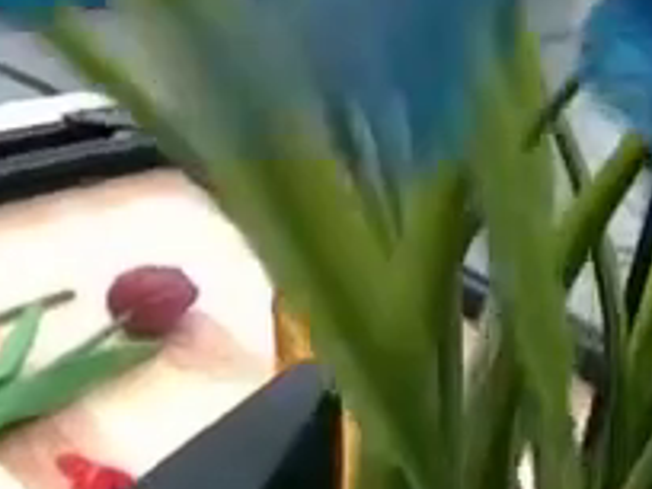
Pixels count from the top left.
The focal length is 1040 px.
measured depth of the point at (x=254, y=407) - 0.092 m.
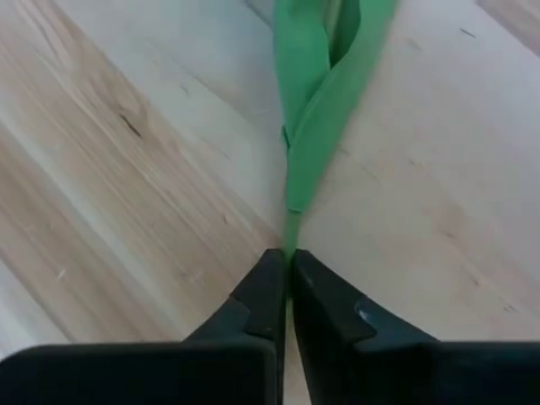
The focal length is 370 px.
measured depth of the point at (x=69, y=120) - 0.120 m.
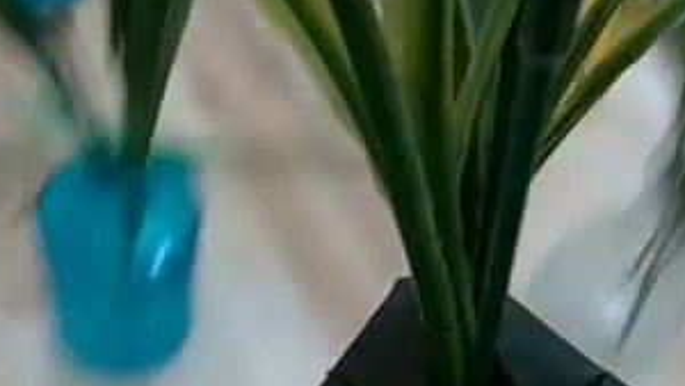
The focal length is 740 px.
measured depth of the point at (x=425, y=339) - 0.082 m.
